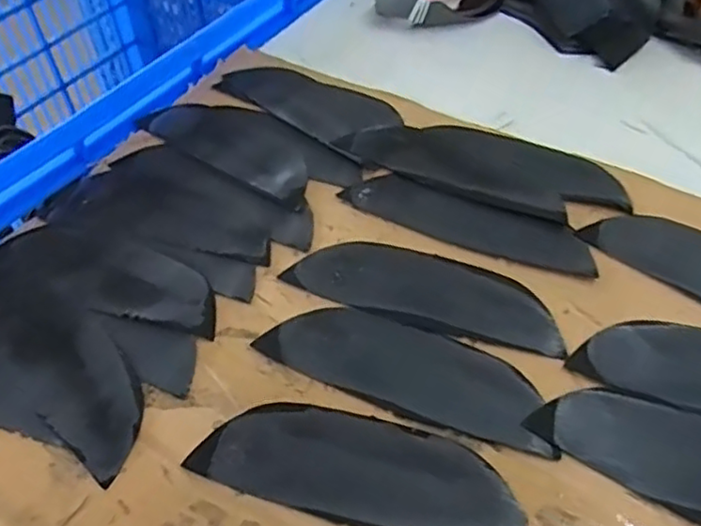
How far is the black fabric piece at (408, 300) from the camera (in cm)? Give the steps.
Edge pixels: (280, 276), (565, 347)
Physical size ≈ 15.9 cm
Apparent size = √((565 - 280)² + (347 - 276)²) = 294 px
Focal length ≈ 660 px
Depth = focal length × physical size / apparent size = 660 × 15.9 / 294 = 35.7 cm
